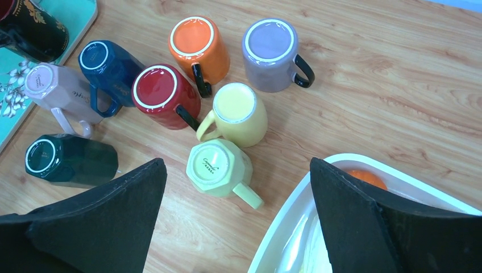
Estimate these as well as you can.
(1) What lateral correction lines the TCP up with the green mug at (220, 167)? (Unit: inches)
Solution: Left 0.6 inches
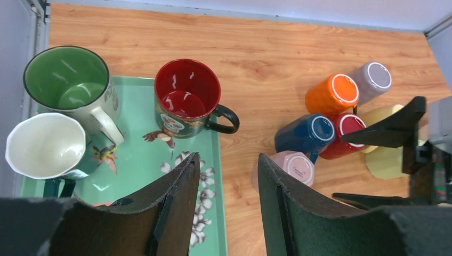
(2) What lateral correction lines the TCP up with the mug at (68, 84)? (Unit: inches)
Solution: Left 10.9 inches
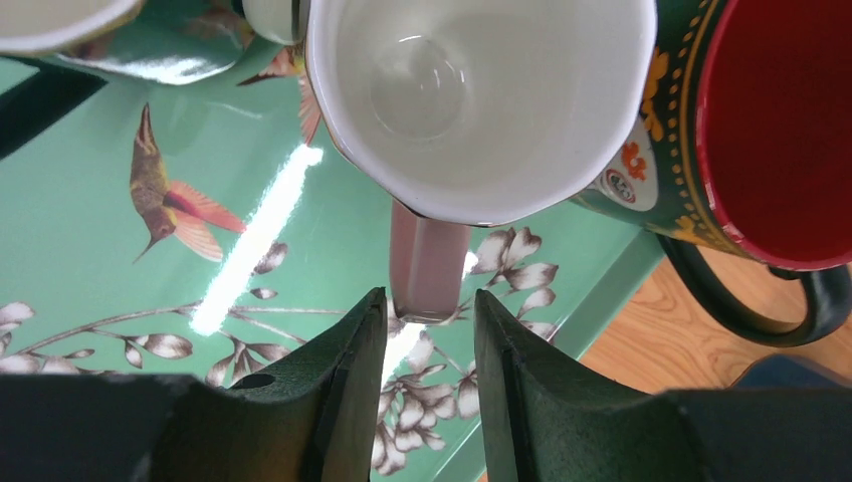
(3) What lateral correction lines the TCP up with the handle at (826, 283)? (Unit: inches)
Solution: Right 5.4 inches
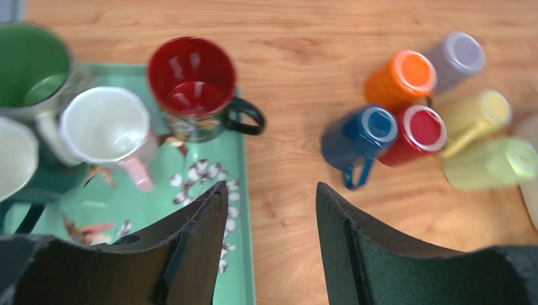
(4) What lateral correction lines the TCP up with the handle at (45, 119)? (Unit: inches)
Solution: Left 9.4 inches
